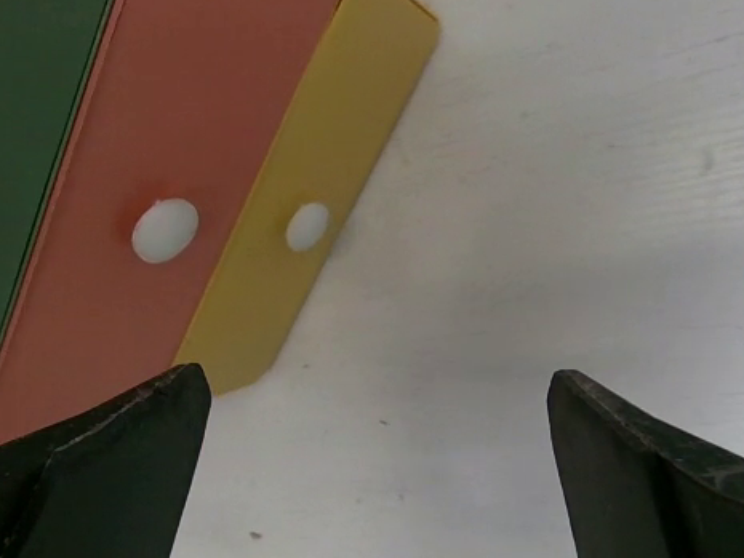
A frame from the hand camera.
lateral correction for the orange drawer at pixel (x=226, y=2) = left: 39 mm
